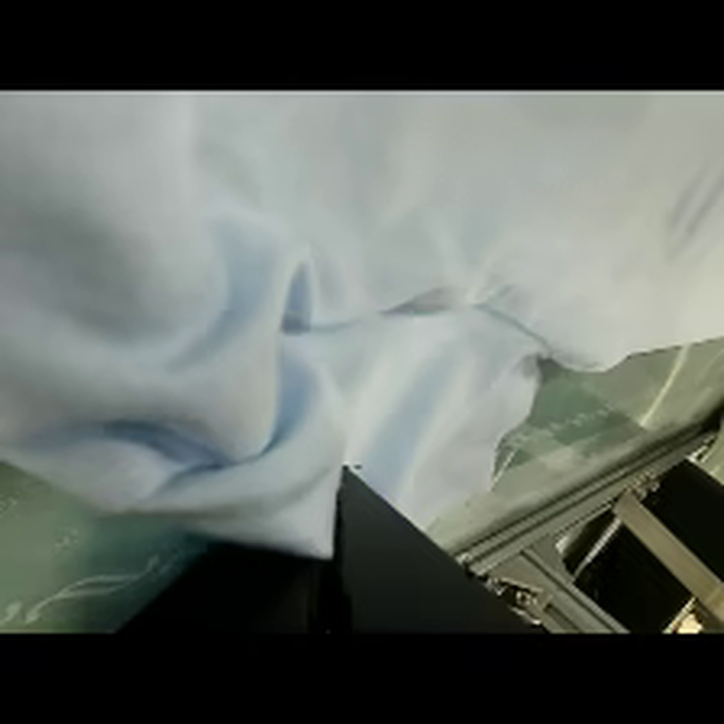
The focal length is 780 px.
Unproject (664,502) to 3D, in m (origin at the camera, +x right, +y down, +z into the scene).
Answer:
(0.254, 0.100, 0.604)

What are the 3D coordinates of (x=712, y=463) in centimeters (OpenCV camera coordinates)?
(35.8, 8.5, 74.0)

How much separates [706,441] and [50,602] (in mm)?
647

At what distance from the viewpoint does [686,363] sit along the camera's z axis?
49.3 cm

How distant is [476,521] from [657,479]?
29.1cm

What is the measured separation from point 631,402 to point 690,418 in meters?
0.21

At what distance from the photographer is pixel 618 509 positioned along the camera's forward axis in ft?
1.88

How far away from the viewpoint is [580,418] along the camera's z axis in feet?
1.29

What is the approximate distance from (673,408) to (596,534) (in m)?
0.14

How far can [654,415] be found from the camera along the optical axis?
51.8 cm

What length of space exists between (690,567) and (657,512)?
0.173 ft

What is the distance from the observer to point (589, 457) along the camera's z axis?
46.3 centimetres

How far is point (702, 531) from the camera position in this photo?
581 mm

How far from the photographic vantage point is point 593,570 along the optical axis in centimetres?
67.1

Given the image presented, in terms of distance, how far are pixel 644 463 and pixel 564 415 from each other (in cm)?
25.1

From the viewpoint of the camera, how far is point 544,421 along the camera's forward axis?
0.35 meters

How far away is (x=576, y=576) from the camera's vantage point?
66.3cm

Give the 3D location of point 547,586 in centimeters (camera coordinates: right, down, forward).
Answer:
(11.2, 11.3, 41.2)
